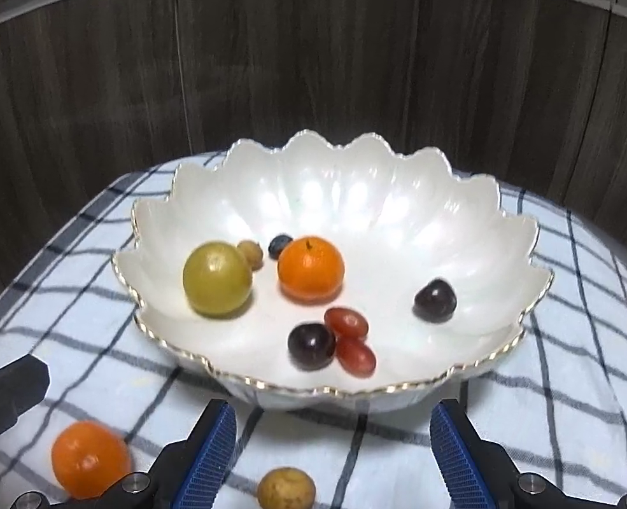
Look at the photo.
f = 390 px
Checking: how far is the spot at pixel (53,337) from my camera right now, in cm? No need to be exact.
25 centimetres.
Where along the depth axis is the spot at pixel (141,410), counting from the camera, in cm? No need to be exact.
21 centimetres.
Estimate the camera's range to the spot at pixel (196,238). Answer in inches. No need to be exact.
12 inches.
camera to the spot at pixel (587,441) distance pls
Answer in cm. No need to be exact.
17 centimetres.
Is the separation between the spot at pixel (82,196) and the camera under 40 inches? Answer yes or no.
Yes.
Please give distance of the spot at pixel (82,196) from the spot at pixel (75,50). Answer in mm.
233 millimetres.
